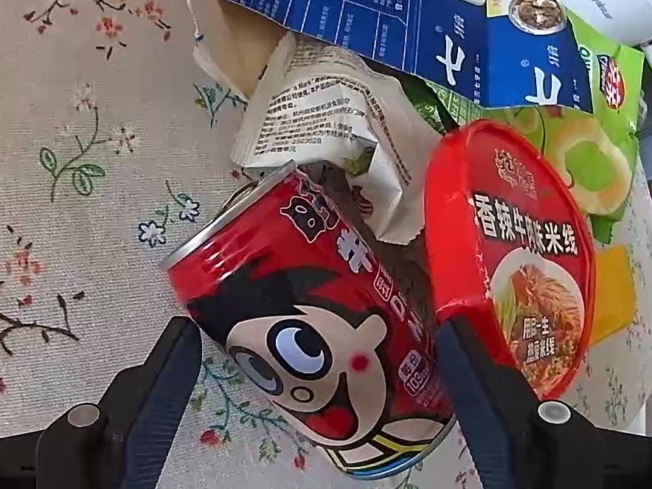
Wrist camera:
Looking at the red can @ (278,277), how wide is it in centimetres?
4.6

